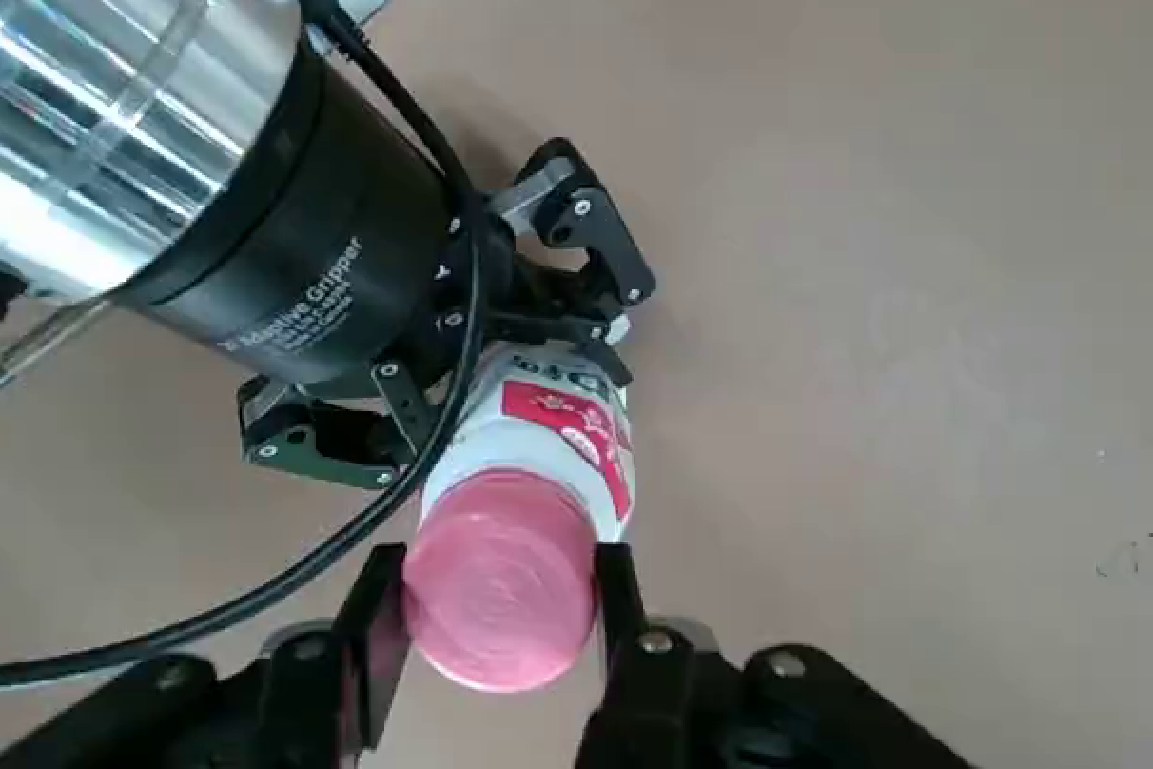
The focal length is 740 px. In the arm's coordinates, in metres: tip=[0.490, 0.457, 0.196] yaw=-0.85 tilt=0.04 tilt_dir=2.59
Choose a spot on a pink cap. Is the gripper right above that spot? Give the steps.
Pink cap: at (497, 577)
Going straight down, the gripper lands at: (506, 573)
Error right in the picture ~ 0.000 m
Error up in the picture ~ 0.007 m
Picture right, in the arm's axes = (cos(yaw), sin(yaw)) = (cos(-0.85), sin(-0.85)) = (0.660, -0.751)
Picture up, in the arm's axes = (-sin(yaw), cos(yaw)) = (0.751, 0.660)
Move = error right * picture right + error up * picture up = 0.000 * (0.660, -0.751) + 0.007 * (0.751, 0.660) = (0.005, 0.005) m
Target = tip + move = (0.490, 0.457) + (0.005, 0.005) = (0.495, 0.462) m
Length of the move = sqrt(0.005**2 + 0.005**2) = 0.007 m
Lined up (within 0.02 m)? 0.007 < 0.02, so yes
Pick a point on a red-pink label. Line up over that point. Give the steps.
Red-pink label: at (566, 419)
Going straight down, the gripper lands at: (506, 573)
Error right in the picture ~ 0.012 m
Error up in the picture ~ 0.023 m
Picture right, in the arm's axes = (cos(yaw), sin(yaw)) = (cos(-0.85), sin(-0.85)) = (0.660, -0.751)
Picture up, in the arm's axes = (-sin(yaw), cos(yaw)) = (0.751, 0.660)
Move = error right * picture right + error up * picture up = 0.012 * (0.660, -0.751) + 0.023 * (0.751, 0.660) = (0.025, 0.006) m
Target = tip + move = (0.490, 0.457) + (0.025, 0.006) = (0.515, 0.463) m
Length of the move = sqrt(0.025**2 + 0.006**2) = 0.026 m
Lined up before the move (within 0.02 m)? 0.026 >= 0.02, so no
